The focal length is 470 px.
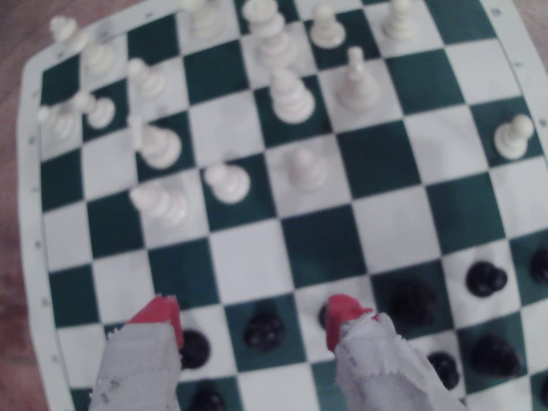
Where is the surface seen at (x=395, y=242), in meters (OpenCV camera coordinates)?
(0.059, 0.018, 0.222)

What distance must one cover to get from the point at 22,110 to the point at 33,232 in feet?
0.32

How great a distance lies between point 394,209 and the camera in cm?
22.5

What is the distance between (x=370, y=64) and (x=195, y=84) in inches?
3.94

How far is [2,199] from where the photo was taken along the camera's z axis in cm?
28.0

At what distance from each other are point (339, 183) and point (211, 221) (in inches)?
2.70

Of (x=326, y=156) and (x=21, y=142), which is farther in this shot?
(x=21, y=142)

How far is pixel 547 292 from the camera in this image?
199 mm

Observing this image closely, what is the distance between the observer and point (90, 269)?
0.25 metres

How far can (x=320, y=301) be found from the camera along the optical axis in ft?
0.73

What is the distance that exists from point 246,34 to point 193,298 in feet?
0.51

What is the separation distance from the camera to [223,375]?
226mm

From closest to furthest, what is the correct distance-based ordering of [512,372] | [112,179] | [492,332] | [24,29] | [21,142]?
[512,372]
[492,332]
[112,179]
[21,142]
[24,29]

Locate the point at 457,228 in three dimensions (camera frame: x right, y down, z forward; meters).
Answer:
(0.090, 0.011, 0.217)

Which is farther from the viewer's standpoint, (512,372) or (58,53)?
(58,53)

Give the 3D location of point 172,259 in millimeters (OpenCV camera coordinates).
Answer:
(-54, 29, 244)

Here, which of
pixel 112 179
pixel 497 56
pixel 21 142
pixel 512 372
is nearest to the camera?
pixel 512 372

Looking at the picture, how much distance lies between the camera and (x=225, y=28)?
26.7 cm

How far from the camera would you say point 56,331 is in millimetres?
251

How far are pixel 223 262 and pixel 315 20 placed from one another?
14.1cm

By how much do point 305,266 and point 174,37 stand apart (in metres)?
0.16

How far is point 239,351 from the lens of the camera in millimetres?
227

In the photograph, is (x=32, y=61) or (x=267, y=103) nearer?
(x=267, y=103)
